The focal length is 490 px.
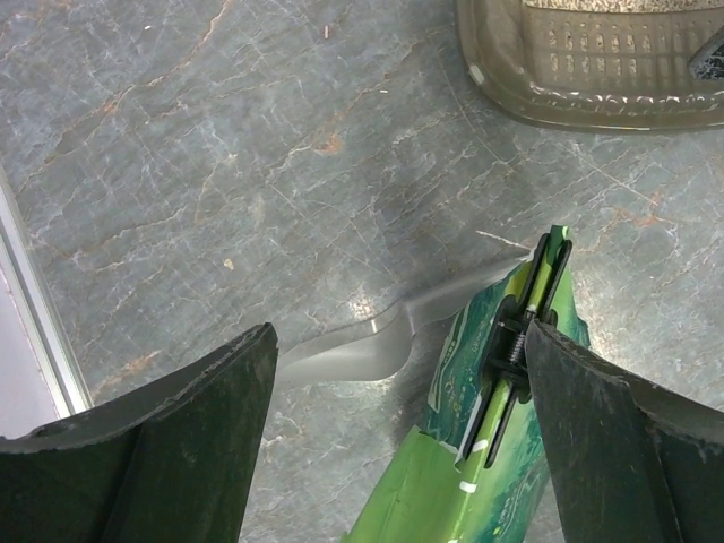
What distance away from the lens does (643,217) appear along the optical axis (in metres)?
0.37

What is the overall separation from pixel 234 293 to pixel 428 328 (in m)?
0.16

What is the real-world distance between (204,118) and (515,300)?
0.31 meters

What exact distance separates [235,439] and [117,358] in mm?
354

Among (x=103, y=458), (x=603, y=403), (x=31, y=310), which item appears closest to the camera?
(x=103, y=458)

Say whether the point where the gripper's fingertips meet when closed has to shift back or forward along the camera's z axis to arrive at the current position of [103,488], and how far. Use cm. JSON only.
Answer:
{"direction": "back", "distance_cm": 8.2}

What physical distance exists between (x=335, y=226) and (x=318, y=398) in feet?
0.46

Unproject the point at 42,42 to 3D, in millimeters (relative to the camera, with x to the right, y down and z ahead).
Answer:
(-256, -185, 417)

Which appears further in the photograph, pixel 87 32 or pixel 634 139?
pixel 87 32

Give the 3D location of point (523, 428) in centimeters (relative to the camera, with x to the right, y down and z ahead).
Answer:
(7.9, 7.7, 23.3)

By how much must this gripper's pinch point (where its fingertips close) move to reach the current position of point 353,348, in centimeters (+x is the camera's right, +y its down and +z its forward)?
(-1.8, 4.4, 25.0)

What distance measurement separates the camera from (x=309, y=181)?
1.301ft

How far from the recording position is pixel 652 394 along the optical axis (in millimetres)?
88

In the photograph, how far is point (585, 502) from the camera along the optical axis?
9.7 cm

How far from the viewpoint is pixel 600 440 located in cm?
9.0

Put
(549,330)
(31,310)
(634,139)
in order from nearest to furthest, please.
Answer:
(549,330)
(634,139)
(31,310)

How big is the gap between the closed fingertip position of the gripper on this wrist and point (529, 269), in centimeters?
8.2

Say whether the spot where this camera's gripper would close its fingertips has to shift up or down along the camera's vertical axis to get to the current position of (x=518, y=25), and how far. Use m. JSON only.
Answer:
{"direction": "up", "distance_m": 0.173}

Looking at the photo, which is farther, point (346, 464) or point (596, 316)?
point (346, 464)

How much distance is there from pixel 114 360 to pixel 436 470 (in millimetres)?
304

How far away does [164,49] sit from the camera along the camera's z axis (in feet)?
1.33

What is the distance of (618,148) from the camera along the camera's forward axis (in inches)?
14.43

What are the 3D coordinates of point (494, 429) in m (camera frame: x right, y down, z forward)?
(0.053, 0.063, 0.191)

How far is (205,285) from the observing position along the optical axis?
41.1 centimetres

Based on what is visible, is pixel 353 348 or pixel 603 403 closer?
pixel 603 403

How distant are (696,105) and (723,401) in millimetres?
237

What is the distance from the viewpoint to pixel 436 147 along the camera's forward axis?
0.38 m
